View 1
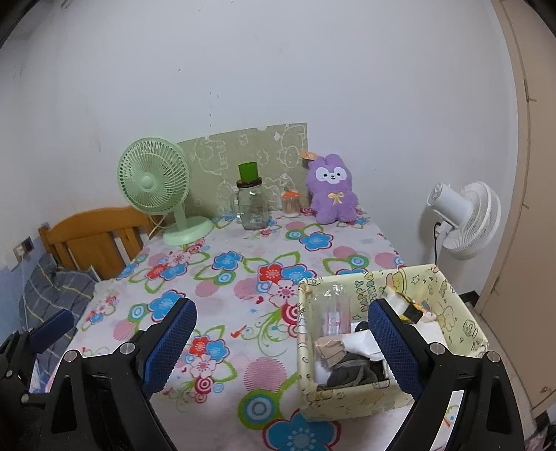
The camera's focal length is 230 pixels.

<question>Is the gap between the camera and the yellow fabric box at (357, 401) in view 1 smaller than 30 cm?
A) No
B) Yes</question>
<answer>B) Yes</answer>
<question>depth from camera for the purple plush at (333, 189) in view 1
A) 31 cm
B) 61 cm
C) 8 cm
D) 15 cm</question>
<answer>B) 61 cm</answer>
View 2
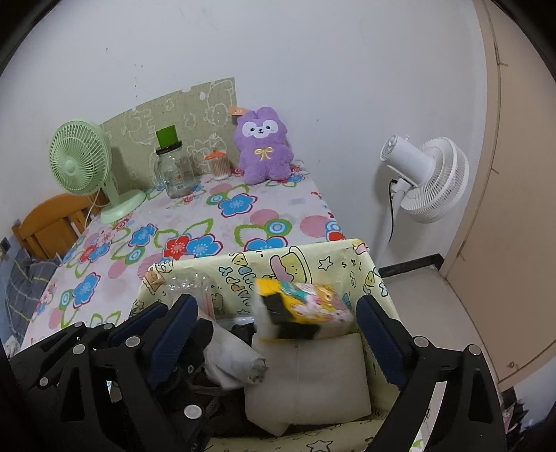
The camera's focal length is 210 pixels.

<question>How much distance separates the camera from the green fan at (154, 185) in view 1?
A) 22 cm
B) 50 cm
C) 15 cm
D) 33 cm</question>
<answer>B) 50 cm</answer>
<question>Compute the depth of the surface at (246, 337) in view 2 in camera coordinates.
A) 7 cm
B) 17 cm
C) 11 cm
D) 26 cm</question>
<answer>B) 17 cm</answer>
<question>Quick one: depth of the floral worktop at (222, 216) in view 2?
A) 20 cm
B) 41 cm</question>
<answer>B) 41 cm</answer>
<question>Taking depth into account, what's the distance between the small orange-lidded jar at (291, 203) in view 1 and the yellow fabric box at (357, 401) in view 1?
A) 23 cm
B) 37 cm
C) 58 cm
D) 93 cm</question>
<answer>C) 58 cm</answer>
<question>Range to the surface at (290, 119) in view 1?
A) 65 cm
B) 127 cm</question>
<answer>A) 65 cm</answer>
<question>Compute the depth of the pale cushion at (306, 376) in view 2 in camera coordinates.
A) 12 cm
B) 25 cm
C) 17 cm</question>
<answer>A) 12 cm</answer>
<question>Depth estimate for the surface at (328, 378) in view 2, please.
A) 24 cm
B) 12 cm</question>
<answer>B) 12 cm</answer>
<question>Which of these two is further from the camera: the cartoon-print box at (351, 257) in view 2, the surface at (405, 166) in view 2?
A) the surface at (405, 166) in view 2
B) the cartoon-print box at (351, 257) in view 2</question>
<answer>A) the surface at (405, 166) in view 2</answer>
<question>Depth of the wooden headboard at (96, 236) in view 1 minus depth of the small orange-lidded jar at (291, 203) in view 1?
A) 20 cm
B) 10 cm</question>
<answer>B) 10 cm</answer>
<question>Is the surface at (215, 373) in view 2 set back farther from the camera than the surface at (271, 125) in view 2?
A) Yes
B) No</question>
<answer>B) No</answer>
